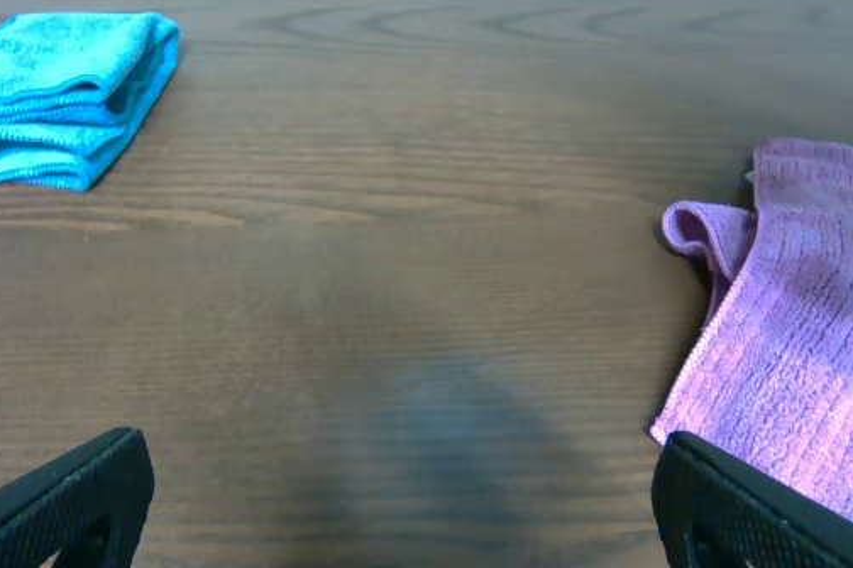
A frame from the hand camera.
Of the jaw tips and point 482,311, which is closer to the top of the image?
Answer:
point 482,311
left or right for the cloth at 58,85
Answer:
left
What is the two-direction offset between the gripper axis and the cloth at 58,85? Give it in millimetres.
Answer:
left by 194 mm and up by 28 mm
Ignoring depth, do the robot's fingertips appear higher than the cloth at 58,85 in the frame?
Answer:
no
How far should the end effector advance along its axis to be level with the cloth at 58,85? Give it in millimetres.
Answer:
251 mm
